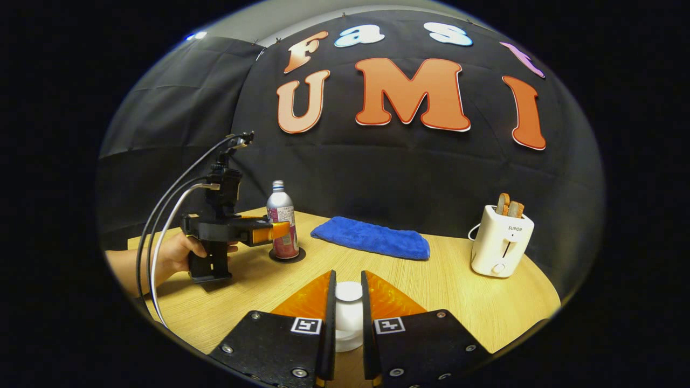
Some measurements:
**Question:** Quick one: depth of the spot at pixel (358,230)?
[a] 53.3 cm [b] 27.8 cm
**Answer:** [a]

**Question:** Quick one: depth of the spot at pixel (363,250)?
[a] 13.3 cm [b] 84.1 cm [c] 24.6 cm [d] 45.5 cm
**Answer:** [d]

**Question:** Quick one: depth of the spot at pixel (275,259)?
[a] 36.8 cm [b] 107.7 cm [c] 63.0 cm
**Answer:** [a]

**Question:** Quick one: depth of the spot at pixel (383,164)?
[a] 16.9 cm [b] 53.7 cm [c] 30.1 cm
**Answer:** [b]

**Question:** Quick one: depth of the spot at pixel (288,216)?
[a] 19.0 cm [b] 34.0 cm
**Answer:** [b]

